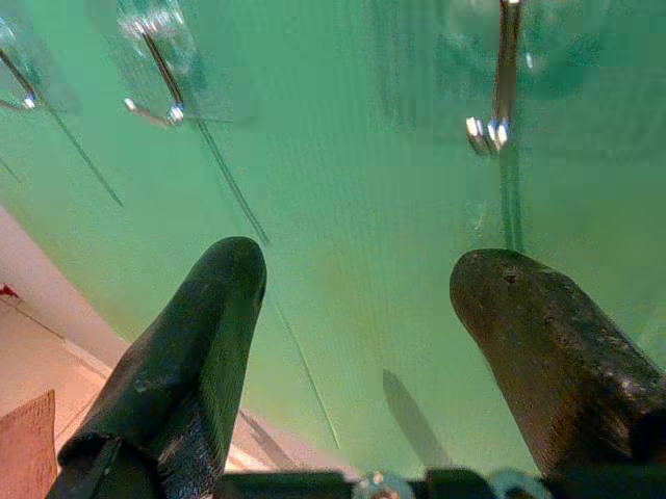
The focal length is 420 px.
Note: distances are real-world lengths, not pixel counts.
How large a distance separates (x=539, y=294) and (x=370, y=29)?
7.1cm

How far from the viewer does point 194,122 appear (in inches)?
6.36

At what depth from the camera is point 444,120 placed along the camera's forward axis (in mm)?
104

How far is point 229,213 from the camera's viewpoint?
7.63 inches

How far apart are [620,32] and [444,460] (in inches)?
9.32

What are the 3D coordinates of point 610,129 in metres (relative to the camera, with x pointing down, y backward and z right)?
(-0.023, -0.085, 0.060)

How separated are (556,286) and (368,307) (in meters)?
0.111

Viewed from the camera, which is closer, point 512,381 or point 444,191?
point 512,381

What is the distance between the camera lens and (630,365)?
0.058m

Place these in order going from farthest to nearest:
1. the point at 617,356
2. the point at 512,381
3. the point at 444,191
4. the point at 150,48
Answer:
the point at 150,48 → the point at 444,191 → the point at 512,381 → the point at 617,356

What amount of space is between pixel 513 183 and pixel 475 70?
1.17 inches

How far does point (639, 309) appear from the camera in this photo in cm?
10.5

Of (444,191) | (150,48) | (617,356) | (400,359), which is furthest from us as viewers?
(400,359)

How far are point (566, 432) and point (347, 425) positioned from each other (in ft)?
0.831

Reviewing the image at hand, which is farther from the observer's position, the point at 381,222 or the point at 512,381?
the point at 381,222

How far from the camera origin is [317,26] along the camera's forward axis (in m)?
0.107

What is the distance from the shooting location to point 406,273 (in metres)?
0.152

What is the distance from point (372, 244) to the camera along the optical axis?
0.153 metres

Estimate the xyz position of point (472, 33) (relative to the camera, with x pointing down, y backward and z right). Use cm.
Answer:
(-4.4, -8.7, 3.2)

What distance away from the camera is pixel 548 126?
91mm

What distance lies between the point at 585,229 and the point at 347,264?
0.293 ft

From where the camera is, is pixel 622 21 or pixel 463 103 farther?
pixel 463 103

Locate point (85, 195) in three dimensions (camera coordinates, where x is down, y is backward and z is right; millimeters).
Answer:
(-31, -281, -157)
